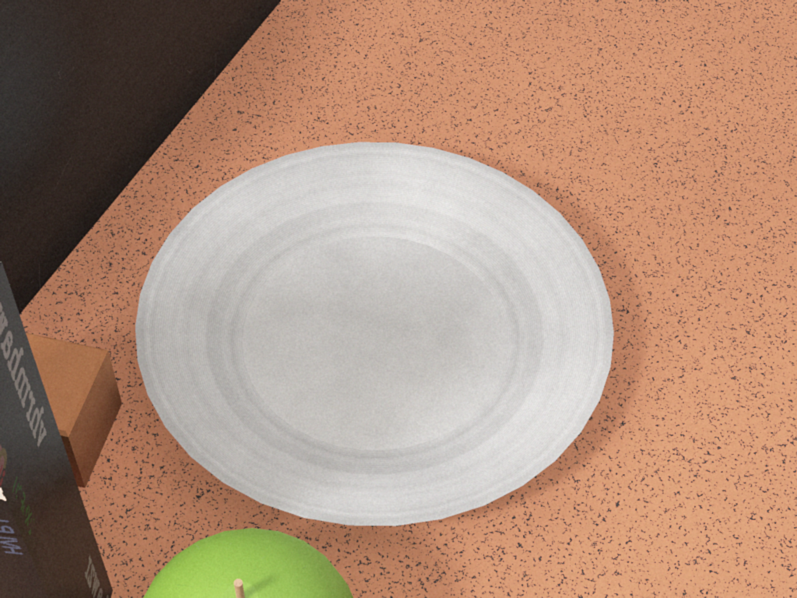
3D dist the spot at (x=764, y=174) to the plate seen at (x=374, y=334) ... 19.6cm
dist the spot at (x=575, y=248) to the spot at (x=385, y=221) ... 8.1cm
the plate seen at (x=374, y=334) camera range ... 53.2cm
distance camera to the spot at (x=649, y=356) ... 53.3cm
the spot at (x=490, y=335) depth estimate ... 53.3cm
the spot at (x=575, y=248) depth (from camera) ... 54.2cm
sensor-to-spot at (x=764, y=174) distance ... 59.5cm
